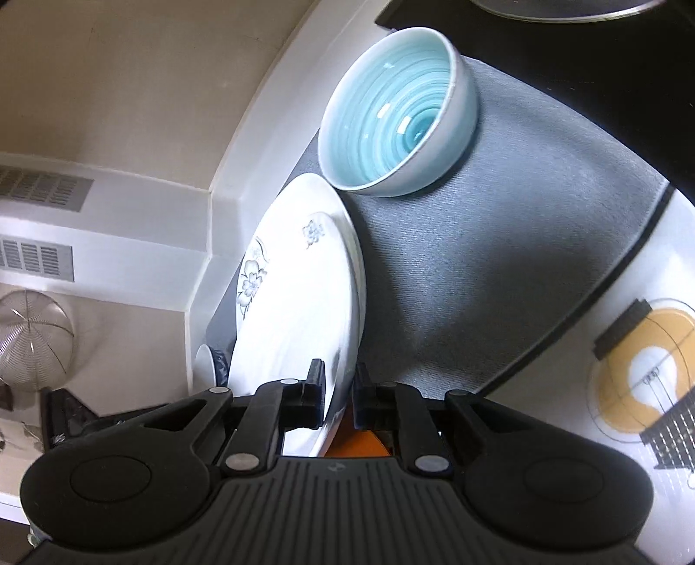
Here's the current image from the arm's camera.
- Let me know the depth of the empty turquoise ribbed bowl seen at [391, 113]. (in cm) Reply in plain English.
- It's 21.5 cm away.
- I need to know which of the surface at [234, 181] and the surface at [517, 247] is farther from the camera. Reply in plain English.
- The surface at [234, 181] is further.
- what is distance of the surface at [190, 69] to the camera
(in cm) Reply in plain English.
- Close to 33.6 cm.
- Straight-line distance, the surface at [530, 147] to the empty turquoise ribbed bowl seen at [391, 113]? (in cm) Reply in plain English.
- About 11.1 cm, straight-line.
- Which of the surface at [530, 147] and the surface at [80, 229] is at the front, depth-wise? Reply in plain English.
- Going with the surface at [530, 147].
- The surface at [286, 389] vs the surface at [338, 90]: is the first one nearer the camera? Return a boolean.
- true
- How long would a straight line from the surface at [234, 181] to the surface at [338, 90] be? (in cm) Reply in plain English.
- Just about 32.9 cm.
